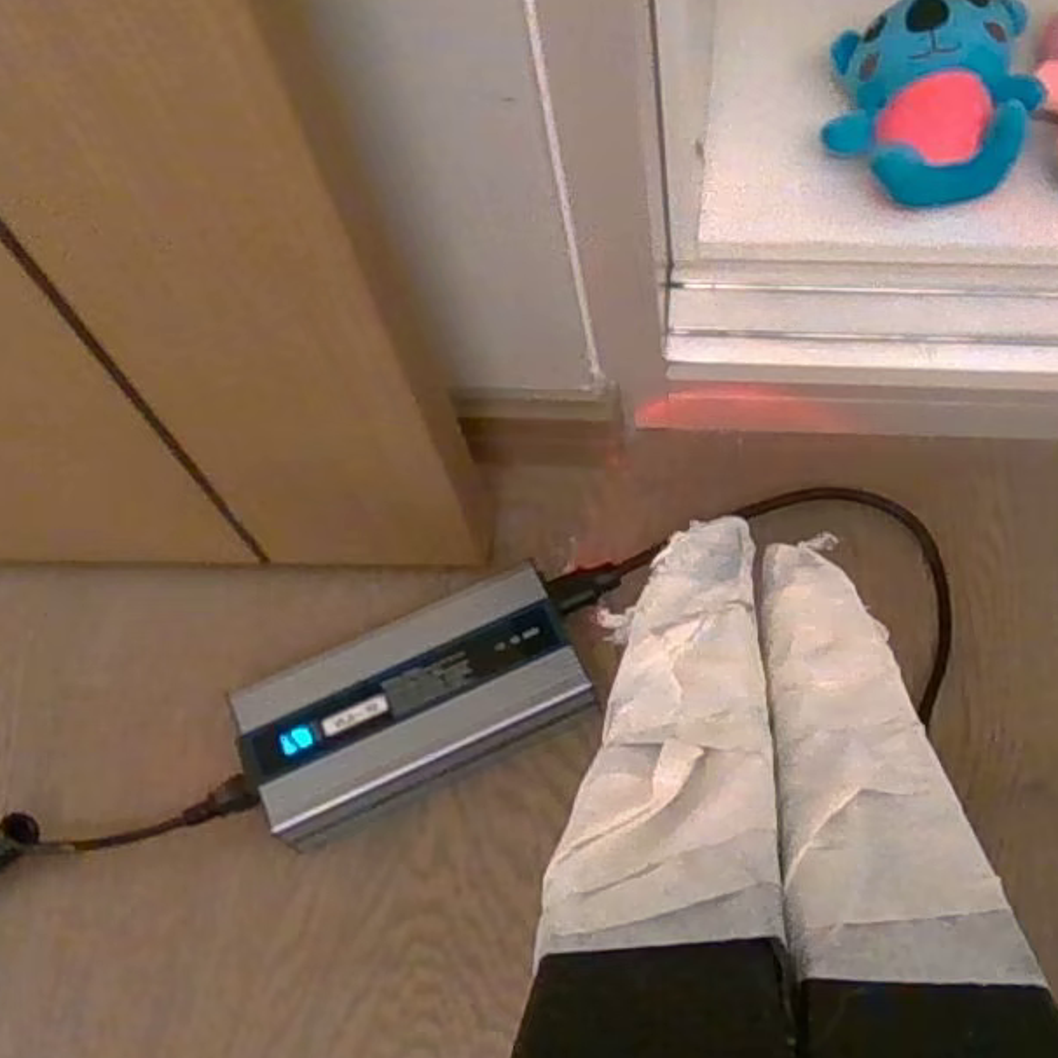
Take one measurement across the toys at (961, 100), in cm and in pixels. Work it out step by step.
True size ≈ 14.7 cm
Endpoints: (841, 85), (1032, 110)
Apparent size = √((1032 − 841)² + (110 − 85)²) = 193 px
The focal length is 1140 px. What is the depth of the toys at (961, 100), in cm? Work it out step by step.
Depth = focal length × true size / apparent size = 1140 × 14.7 / 193 = 86.8 cm
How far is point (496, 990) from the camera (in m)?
0.723
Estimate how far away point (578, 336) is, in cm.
77.6
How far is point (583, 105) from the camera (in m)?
0.602
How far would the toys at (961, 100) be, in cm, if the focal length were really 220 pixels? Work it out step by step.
Depth = focal length × true size / apparent size = 220 × 14.7 / 193 = 16.8 cm
